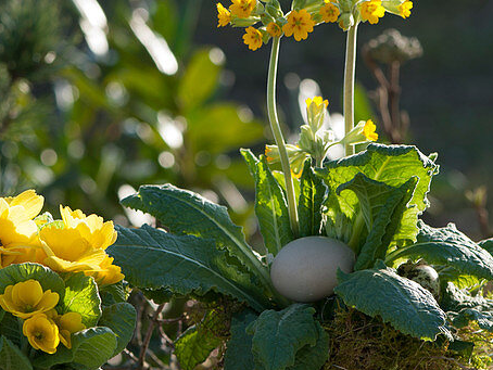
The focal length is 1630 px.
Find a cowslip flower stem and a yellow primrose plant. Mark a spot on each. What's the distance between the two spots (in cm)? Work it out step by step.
Cowslip flower stem: pixel (279, 135), depth ≈ 90.0 cm
Yellow primrose plant: pixel (330, 238), depth ≈ 90.4 cm
Gap across the image ≈ 6.3 cm
Depth gap = 90.4 − 90.0 = 0.4 cm
Straight-line distance = √(gap across the image² + depth gap²) = √(6.3² + 0.4²) = 6.3 cm
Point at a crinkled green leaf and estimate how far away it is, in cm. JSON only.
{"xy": [179, 265], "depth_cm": 91.0}
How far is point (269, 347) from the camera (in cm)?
84.8
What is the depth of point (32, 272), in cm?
83.7
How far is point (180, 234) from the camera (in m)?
0.951
